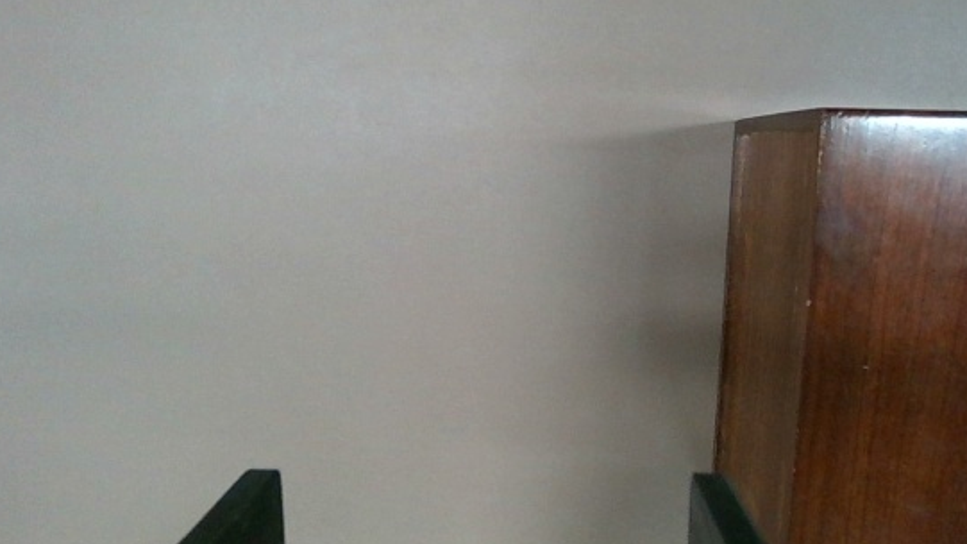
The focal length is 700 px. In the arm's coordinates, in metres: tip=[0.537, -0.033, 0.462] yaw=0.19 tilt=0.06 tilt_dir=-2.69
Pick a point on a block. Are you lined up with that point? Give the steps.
Block: pixel (907, 435)
Going straight down, the gripper lands at: (549, 261)
Offset right in the picture ≈ 0.222 m
Offset up in the picture ≈ -0.082 m
Picture right, in the arm's axes = (cos(yaw), sin(yaw)) = (cos(0.19), sin(0.19)) = (0.982, 0.189)
Picture up, in the arm's axes = (-sin(yaw), cos(yaw)) = (-0.189, 0.982)
Move = offset right × picture right + offset up × picture up = 0.222 × (0.982, 0.189) + (-0.082) × (-0.189, 0.982) = (0.234, -0.039) m
New position = tip + move = (0.537, -0.033) + (0.234, -0.039) = (0.771, -0.072) m
Distance to move = √(0.234² + (-0.039)²) = 0.237 m
Lined up (within 0.02 m)? 0.237 ≥ 0.02, so no
